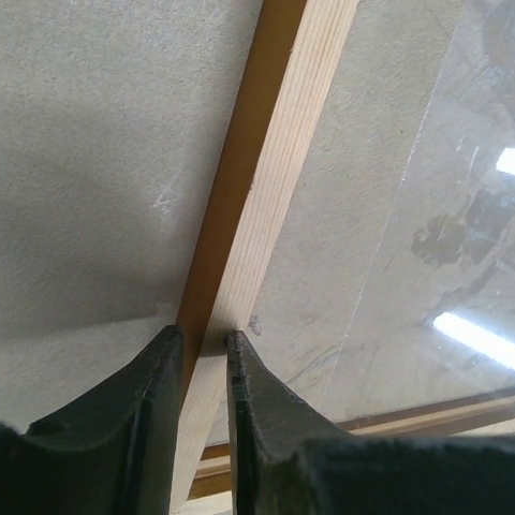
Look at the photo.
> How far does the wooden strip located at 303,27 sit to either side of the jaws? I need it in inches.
1 in to the right
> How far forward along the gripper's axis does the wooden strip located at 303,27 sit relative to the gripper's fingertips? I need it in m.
0.04 m
